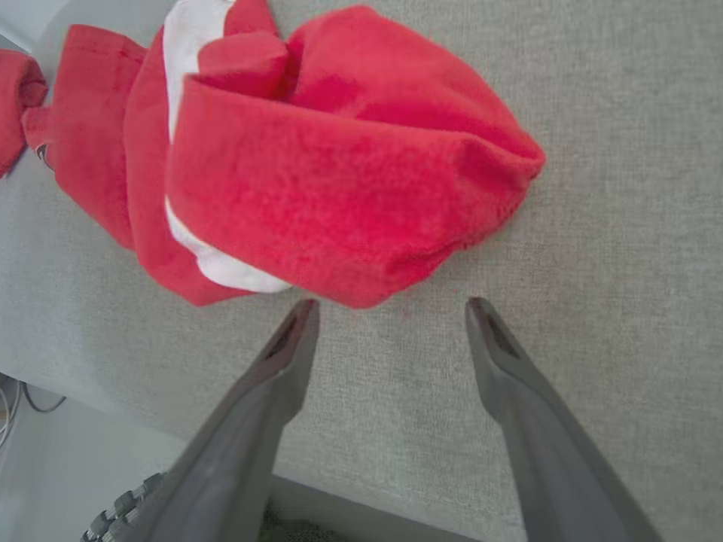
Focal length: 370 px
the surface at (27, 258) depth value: 12 in.
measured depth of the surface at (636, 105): 5 in.
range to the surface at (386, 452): 6 in.
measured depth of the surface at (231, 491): 2 in.
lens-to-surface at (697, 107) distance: 4 in.
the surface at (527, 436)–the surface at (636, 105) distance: 5 in.
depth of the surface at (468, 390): 5 in.
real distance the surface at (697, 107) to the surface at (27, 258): 17 in.
